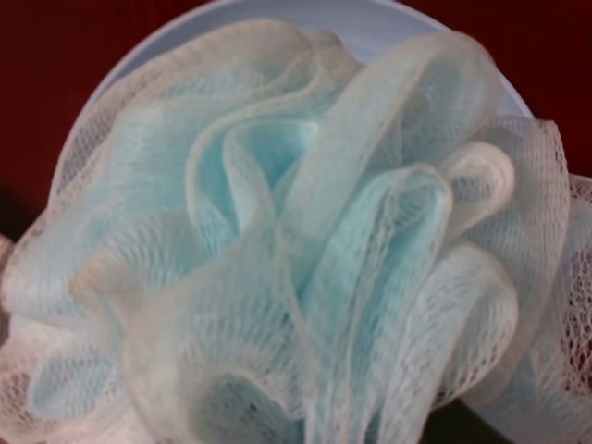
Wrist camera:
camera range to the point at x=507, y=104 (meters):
0.234
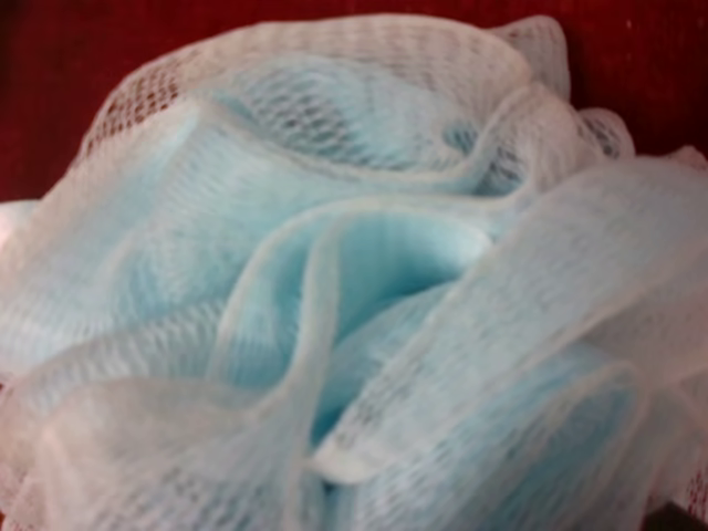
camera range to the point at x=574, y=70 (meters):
0.127
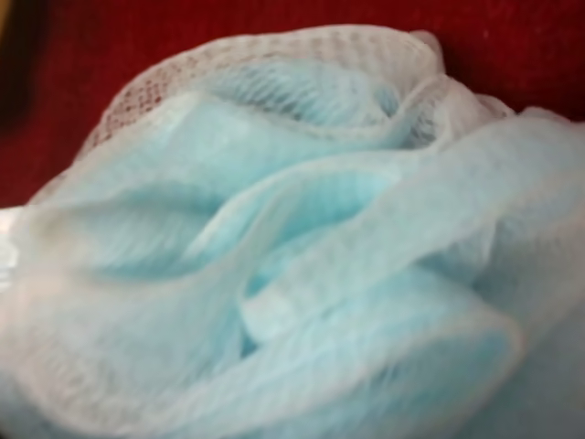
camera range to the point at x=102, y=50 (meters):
0.137
